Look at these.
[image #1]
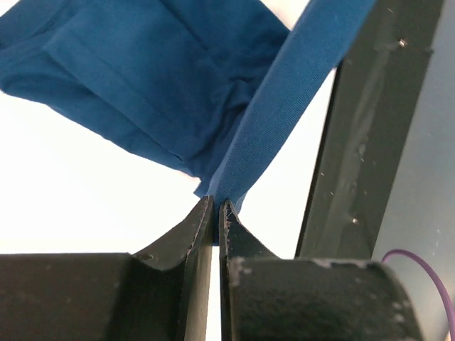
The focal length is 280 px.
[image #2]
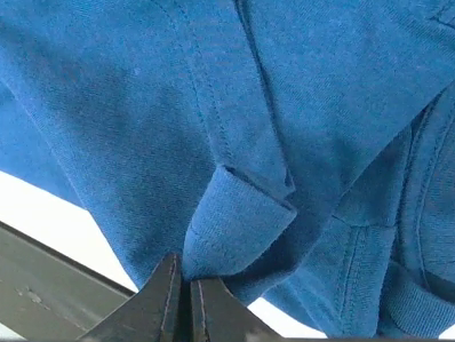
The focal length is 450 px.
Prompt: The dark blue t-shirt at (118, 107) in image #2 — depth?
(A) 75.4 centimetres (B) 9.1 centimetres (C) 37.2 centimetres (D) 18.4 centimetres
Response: (D) 18.4 centimetres

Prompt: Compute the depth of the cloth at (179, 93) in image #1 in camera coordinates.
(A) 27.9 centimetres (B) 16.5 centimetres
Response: (A) 27.9 centimetres

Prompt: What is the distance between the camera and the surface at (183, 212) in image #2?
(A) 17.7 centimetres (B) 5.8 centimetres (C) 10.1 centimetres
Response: (A) 17.7 centimetres

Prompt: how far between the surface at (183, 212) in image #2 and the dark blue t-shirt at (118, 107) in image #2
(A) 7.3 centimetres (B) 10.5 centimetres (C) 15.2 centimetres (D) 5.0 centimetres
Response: (D) 5.0 centimetres

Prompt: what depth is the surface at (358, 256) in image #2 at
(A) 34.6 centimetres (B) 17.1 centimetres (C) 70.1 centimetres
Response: (B) 17.1 centimetres

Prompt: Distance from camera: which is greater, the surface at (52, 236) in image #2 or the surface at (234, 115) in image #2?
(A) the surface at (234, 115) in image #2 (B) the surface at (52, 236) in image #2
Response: (B) the surface at (52, 236) in image #2

